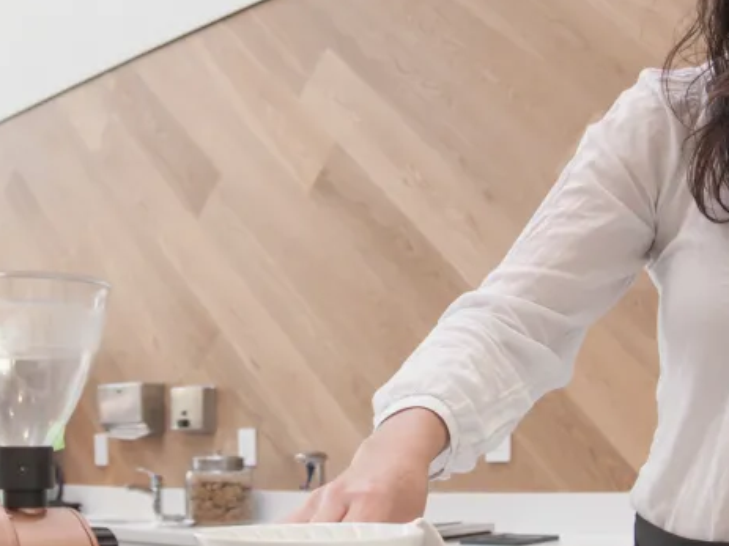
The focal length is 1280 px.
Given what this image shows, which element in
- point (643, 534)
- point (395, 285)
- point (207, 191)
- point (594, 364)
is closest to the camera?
point (643, 534)

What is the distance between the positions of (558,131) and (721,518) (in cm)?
202

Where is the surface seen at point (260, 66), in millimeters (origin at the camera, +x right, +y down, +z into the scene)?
(-337, -665, 4126)

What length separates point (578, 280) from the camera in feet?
4.34

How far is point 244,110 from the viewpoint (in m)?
4.19

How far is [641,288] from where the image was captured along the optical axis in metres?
2.95

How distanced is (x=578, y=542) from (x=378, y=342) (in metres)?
0.97

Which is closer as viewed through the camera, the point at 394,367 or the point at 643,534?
the point at 643,534

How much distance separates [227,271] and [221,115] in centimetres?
53

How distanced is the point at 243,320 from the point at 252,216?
34 centimetres

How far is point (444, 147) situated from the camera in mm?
3453

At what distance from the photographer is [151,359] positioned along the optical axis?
4.56 m

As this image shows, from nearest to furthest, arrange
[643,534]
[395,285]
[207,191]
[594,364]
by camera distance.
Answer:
[643,534]
[594,364]
[395,285]
[207,191]

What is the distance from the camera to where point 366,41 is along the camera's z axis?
12.2 ft

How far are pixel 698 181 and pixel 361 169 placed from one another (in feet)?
8.16

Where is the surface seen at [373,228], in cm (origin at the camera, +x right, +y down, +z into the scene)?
(3, -13, 366)

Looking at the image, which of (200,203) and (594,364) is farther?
(200,203)

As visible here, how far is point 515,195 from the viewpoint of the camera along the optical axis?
10.7 ft

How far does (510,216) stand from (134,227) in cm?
188

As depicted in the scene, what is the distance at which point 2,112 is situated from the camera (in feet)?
18.2

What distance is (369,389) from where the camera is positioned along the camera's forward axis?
367cm

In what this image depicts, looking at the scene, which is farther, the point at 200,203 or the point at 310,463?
the point at 200,203

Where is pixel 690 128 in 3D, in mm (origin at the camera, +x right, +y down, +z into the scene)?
(328, -146, 1315)
